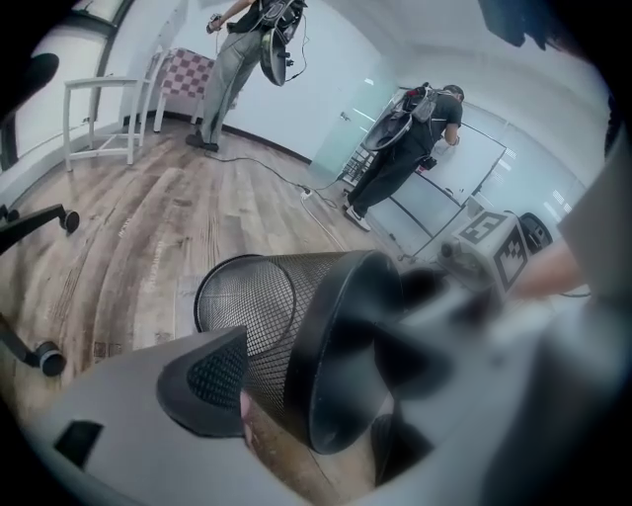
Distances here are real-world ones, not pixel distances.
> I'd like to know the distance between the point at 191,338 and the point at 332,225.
1042 mm.
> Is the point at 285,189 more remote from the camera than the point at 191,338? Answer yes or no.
Yes.
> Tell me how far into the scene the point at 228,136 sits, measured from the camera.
1480 mm.
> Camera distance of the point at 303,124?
1916 mm.
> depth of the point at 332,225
1052 mm.
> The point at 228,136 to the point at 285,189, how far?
1426 mm.
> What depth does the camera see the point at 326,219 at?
1070 mm.
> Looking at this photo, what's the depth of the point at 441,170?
1189 mm.
